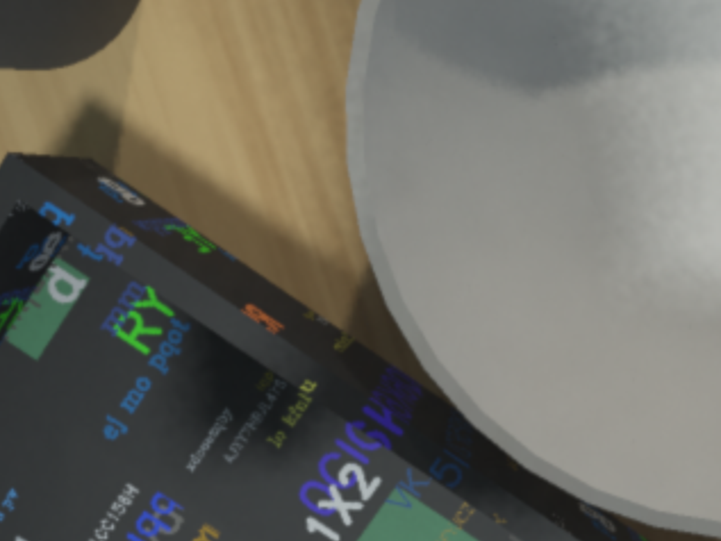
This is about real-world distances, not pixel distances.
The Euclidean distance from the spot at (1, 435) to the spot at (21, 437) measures 0.5 centimeters.
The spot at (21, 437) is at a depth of 22.6 centimeters.
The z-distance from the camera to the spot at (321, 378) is 18.1 centimeters.
